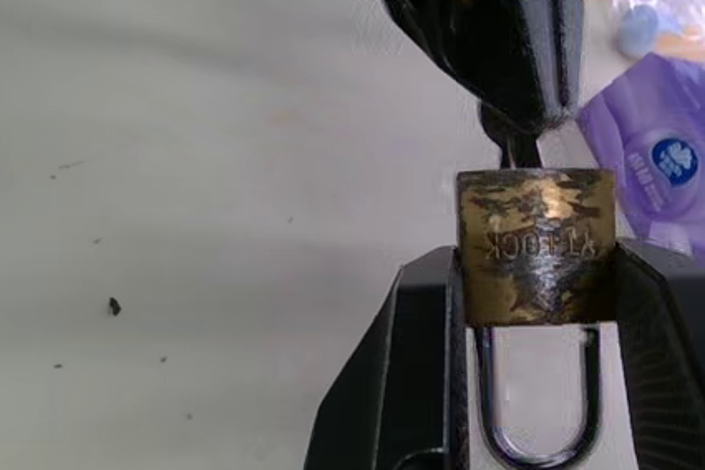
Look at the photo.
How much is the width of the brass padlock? 0.9 inches
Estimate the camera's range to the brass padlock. 3.9 inches
